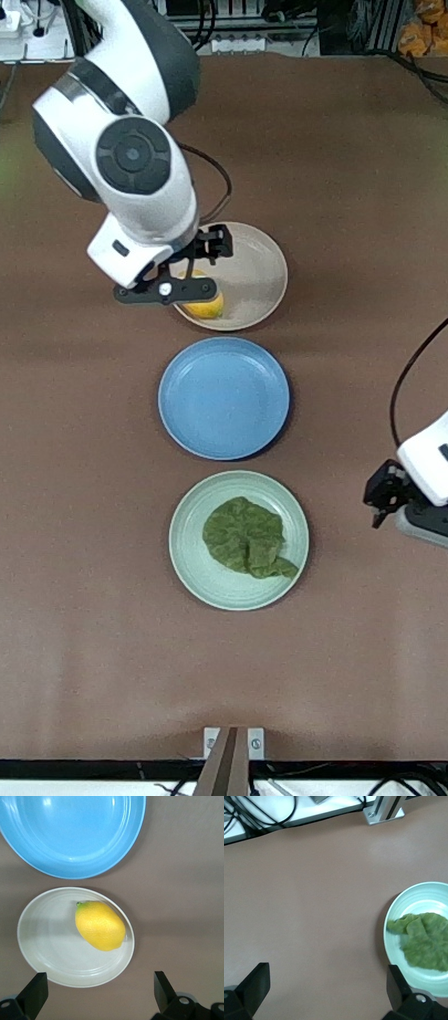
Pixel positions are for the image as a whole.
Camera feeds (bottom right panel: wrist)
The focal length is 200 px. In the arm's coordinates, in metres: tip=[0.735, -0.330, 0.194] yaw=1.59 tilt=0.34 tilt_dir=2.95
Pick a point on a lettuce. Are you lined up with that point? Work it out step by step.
Lettuce: pixel (432, 941)
Spot straight below the gripper: (327, 961)
Gap right in the image ≈ 0.187 m
Gap up in the image ≈ 0.031 m
Image right, in the arm's axes = (cos(yaw), sin(yaw)) = (cos(1.59), sin(1.59)) = (-0.019, 1.000)
Image up, in the arm's axes = (-sin(yaw), cos(yaw)) = (-1.000, -0.019)
Move = gap right × image right + gap up × image up = 0.187 × (-0.019, 1.000) + 0.031 × (-1.000, -0.019) = (-0.035, 0.186) m
New position = tip + move = (0.735, -0.330) + (-0.035, 0.186) = (0.700, -0.144) m
Distance to move = √((-0.035)² + 0.186²) = 0.189 m
Lined up (within 0.02 m)? 0.189 ≥ 0.02, so no
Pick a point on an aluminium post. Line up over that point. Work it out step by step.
Aluminium post: pixel (388, 799)
Spot straight below the gripper: (327, 961)
Gap right in the image ≈ 0.105 m
Gap up in the image ≈ 0.275 m
Image right, in the arm's axes = (cos(yaw), sin(yaw)) = (cos(1.59), sin(1.59)) = (-0.019, 1.000)
Image up, in the arm's axes = (-sin(yaw), cos(yaw)) = (-1.000, -0.019)
Move = gap right × image right + gap up × image up = 0.105 × (-0.019, 1.000) + 0.275 × (-1.000, -0.019) = (-0.277, 0.100) m
New position = tip + move = (0.735, -0.330) + (-0.277, 0.100) = (0.458, -0.230) m
Distance to move = √((-0.277)² + 0.100²) = 0.294 m
Already lined up (within 0.02 m)? 0.294 ≥ 0.02, so no
